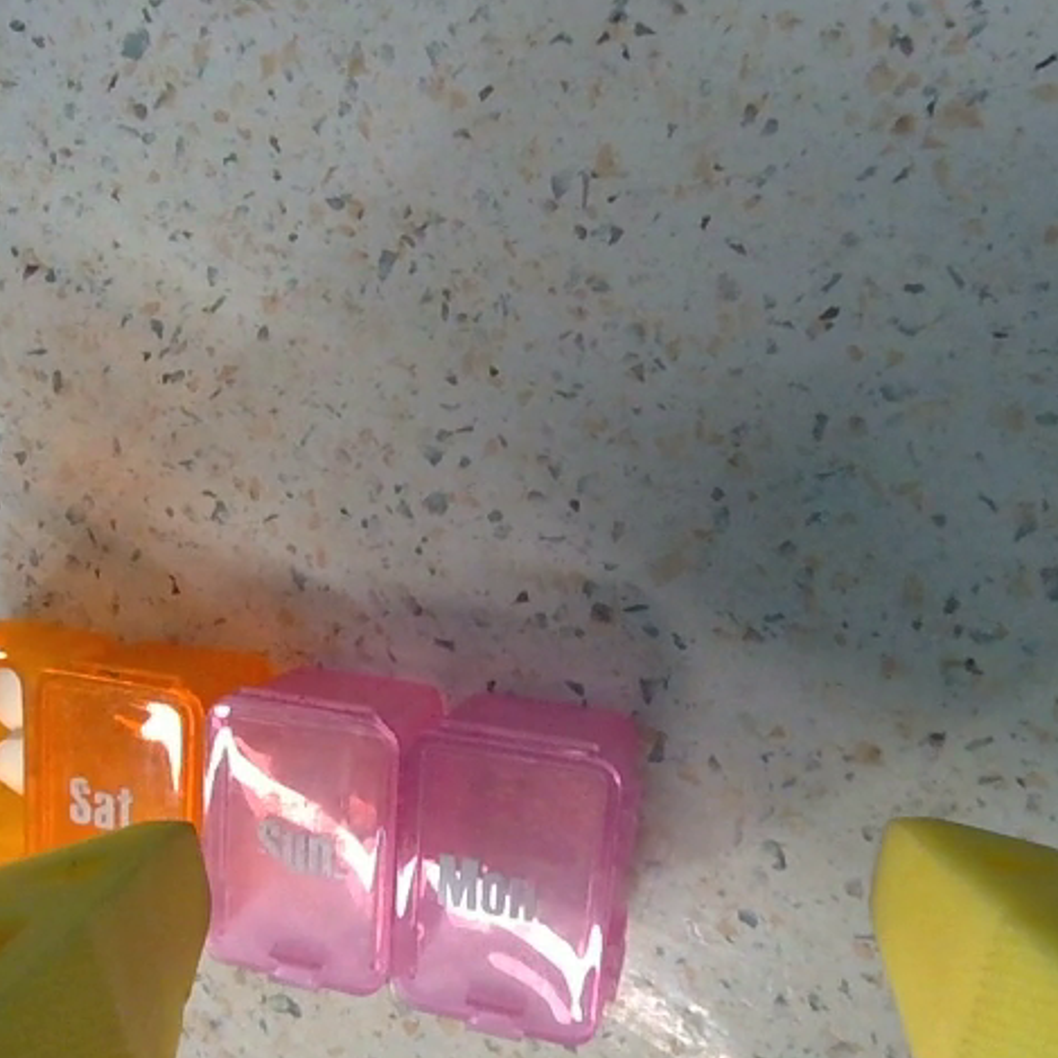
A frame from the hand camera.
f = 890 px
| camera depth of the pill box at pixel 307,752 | 115 mm |
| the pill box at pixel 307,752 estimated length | 41 mm |
